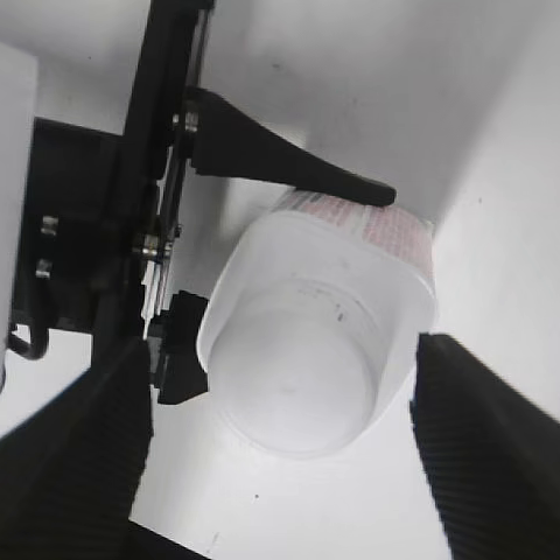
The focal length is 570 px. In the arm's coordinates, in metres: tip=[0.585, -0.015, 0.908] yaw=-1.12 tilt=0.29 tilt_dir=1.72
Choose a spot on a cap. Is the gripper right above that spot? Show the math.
Cap: pixel (293, 379)
Where the gripper would land: (284, 378)
Gap right in the picture ≈ 0.003 m
Gap up in the picture ≈ 0.001 m
Picture right, in the arm's axes = (cos(yaw), sin(yaw)) = (cos(-1.12), sin(-1.12)) = (0.436, -0.900)
Picture up, in the arm's axes = (-sin(yaw), cos(yaw)) = (0.900, 0.436)
Move = gap right * picture right + gap up * picture up = 0.003 * (0.436, -0.900) + 0.001 * (0.900, 0.436) = (0.002, -0.002) m
Goal = tip + move = (0.585, -0.015) + (0.002, -0.002) = (0.587, -0.017) m
Distance to move = sqrt(0.002^2 + (-0.002)^2) = 0.003 m
Lined up (within 0.02 m)? 0.003 < 0.02, so yes
